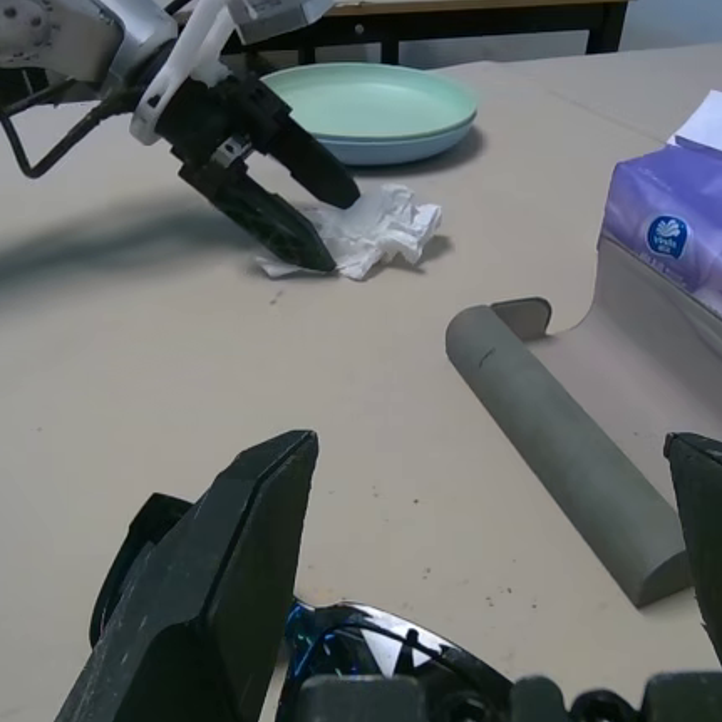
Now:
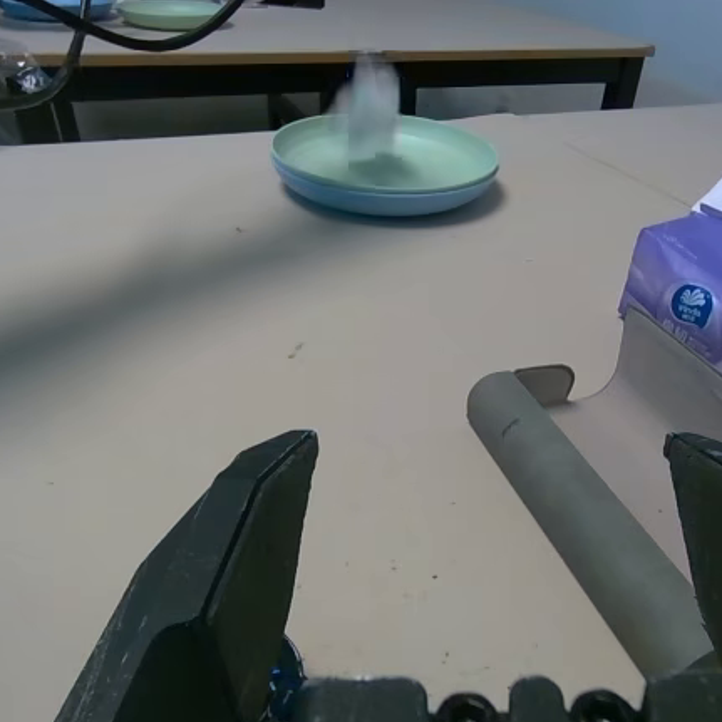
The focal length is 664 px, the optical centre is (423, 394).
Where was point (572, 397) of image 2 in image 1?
[550, 331]
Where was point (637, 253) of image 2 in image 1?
[613, 188]
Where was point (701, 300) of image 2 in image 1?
[675, 231]
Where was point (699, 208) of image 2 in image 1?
[674, 140]
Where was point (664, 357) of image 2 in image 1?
[637, 285]
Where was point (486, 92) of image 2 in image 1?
[468, 44]
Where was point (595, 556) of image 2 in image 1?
[570, 475]
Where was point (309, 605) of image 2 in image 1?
hidden
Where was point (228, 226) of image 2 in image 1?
hidden
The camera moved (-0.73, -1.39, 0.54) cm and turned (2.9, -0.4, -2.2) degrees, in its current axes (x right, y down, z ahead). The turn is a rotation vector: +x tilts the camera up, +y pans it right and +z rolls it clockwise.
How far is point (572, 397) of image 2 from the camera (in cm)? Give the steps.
In image 1: (550, 331)
Lens distortion: small
With the camera's turn undone = (550, 331) rotated by (-2.9, 0.4, 2.2) degrees = (556, 370)
Disparity in y = 370 - 397 = -27 px
Pixels from centre = 370 - 394 = -24 px
Depth = (focal length × move down - pixels from centre × move ahead) / disparity = (664 × (-1.39) - (-24) × 0.54) / (-27) = (-922.96 - (-12.96)) / (-27) = -910 / (-27) = 33.7 cm
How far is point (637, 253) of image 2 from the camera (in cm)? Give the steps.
In image 1: (613, 188)
Lens distortion: small
With the camera's turn undone = (613, 188) rotated by (-2.9, 0.4, 2.2) degrees = (622, 231)
Disparity in y = 231 - 253 = -22 px
Pixels from centre = 231 - 394 = -163 px
Depth = (focal length × move down - pixels from centre × move ahead) / disparity = (664 × (-1.39) - (-163) × 0.54) / (-22) = (-922.96 - (-88.02)) / (-22) = -834.94 / (-22) = 38.0 cm
